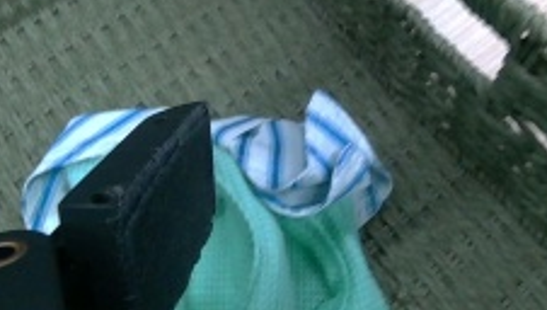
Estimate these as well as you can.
how far the point at <390, 153> from the point at <434, 277>
Use cm. Roughly is fine. Answer: 6 centimetres
Give me the direct distance from the point at <235, 95> to the point at <315, 100>. Use cm. Roughly is fine. Answer: 8 centimetres
Is the point at <235, 95> at a shallower depth than the point at <315, 100>? Yes or no? Answer: No
How far away does the point at <390, 153> sit from the point where this was shot, in cm? Roughly is fine. Answer: 24 centimetres
How far does the point at <524, 228> sit from the point at <390, 32>, in cm? Roughly is fine. Answer: 10 centimetres
Give the depth of the point at <434, 277> relative to the camera. Use cm. Roughly is fine. Answer: 22 centimetres
